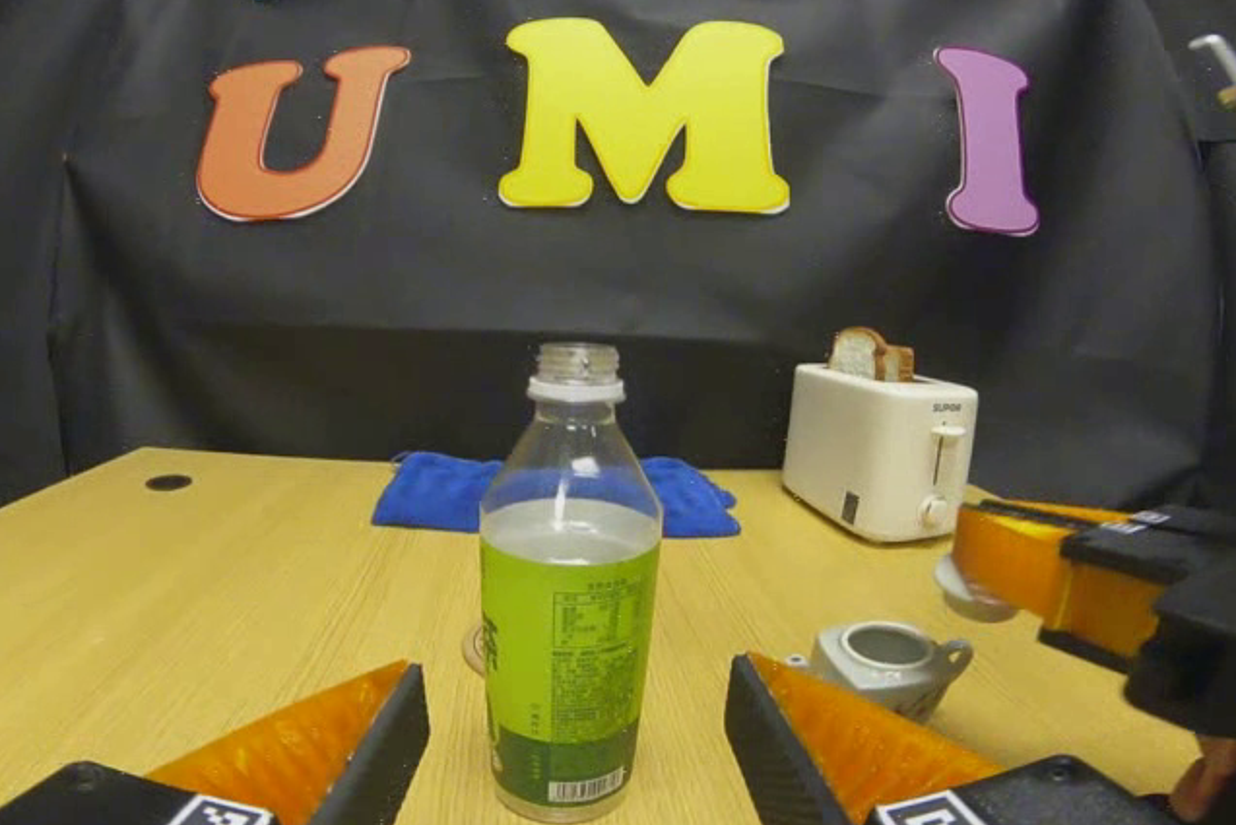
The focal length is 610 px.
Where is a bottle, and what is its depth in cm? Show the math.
Position in the image: (569, 507)
Edges: (482, 583), (654, 583)
Size in the image = 654 - 482 = 172 px
Actual size ≈ 5.2 cm
Depth = focal length · actual size / size in the image = 610 · 5.2 / 172 = 18.4 cm
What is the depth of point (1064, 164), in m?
0.571
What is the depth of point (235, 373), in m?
0.694
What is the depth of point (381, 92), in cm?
64.6
